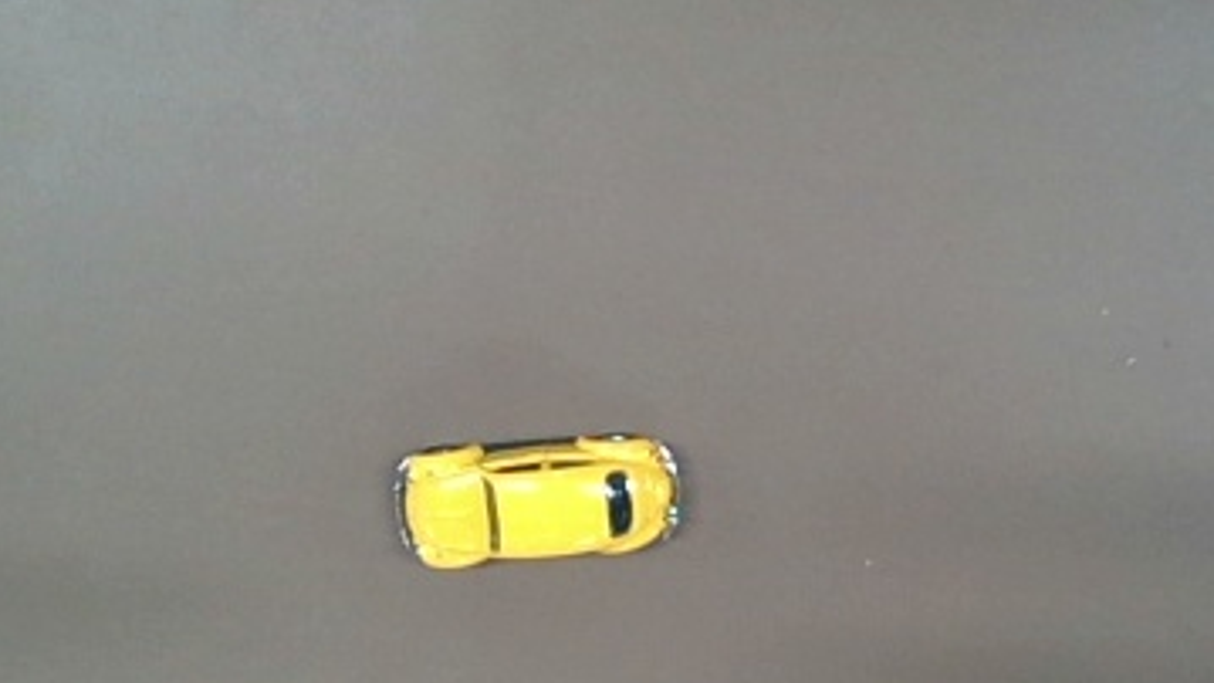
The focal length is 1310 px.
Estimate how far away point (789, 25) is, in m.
0.51
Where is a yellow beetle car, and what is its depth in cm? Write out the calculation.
Location: (596, 491)
Opposite edges: (396, 509), (680, 491)
Span in pixels = sqrt((680 - 396)**2 + (509 - 491)**2) = 285 px
Real span ~ 11.2 cm
Distance = focal length * real span / span in pixels = 1310 * 11.2 / 285 = 51.5 cm
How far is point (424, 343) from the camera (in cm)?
52.8
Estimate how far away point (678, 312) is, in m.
0.53
